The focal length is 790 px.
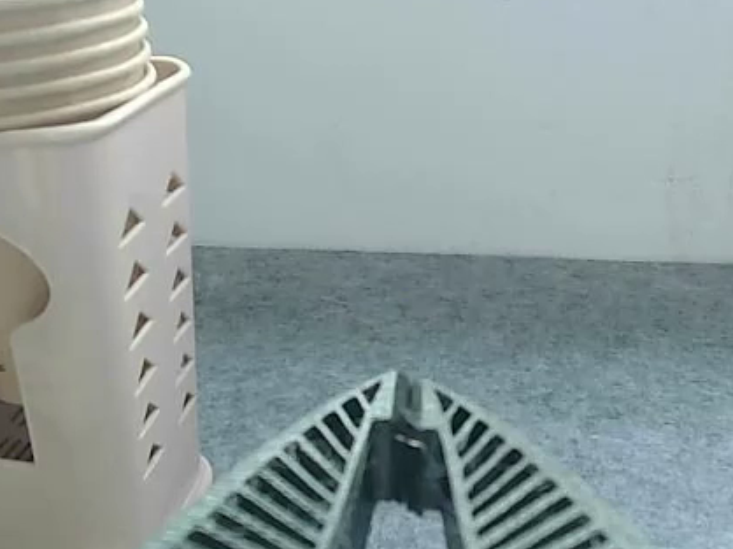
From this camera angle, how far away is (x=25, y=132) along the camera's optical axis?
189 mm

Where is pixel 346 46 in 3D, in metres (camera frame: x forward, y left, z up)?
(0.433, 0.011, 0.125)

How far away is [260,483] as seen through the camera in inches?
4.24

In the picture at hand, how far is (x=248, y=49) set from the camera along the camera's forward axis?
436mm

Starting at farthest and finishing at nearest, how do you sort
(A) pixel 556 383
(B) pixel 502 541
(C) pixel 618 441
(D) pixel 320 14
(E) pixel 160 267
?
(D) pixel 320 14, (A) pixel 556 383, (C) pixel 618 441, (E) pixel 160 267, (B) pixel 502 541

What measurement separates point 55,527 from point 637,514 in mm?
204

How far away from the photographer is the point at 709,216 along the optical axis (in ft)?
1.559

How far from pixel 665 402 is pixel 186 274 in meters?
0.232

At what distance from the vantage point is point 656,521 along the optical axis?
29.9 cm

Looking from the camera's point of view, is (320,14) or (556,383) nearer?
(556,383)

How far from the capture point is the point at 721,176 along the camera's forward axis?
461mm

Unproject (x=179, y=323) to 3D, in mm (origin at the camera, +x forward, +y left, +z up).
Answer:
(267, 60, -16)

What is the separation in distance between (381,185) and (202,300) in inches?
4.82

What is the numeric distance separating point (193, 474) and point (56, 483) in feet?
0.211

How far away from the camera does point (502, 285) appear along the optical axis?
0.463 m

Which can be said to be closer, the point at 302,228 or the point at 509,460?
the point at 509,460

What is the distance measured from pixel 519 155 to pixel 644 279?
0.361 feet

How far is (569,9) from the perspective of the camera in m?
0.418

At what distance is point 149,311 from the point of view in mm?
239

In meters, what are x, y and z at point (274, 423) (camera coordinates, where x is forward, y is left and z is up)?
(0.347, 0.039, -0.063)

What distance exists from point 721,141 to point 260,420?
310 mm

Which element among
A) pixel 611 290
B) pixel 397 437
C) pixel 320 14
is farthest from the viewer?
pixel 611 290

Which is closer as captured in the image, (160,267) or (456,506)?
(456,506)
